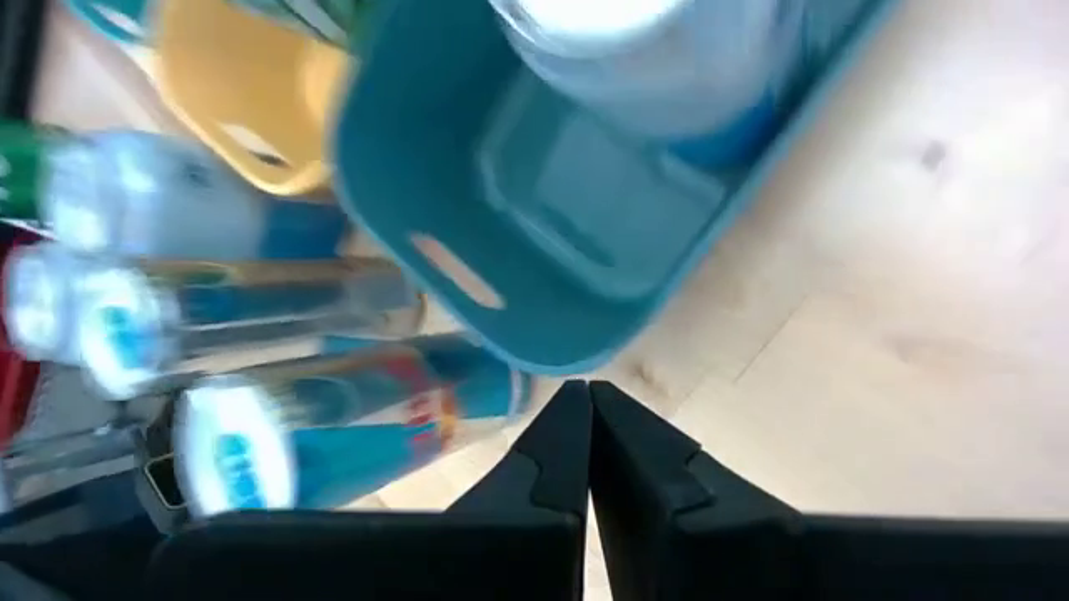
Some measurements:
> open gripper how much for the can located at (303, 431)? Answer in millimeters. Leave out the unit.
46
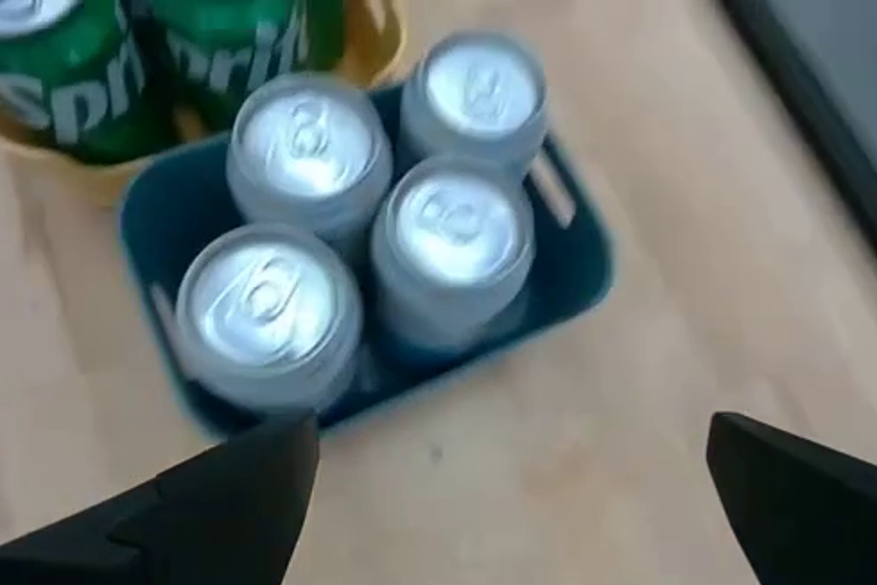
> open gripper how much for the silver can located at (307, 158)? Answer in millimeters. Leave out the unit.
60
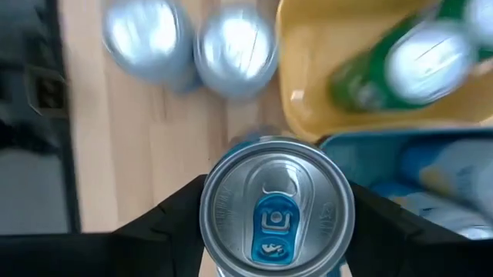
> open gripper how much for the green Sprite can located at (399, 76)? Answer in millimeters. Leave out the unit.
57
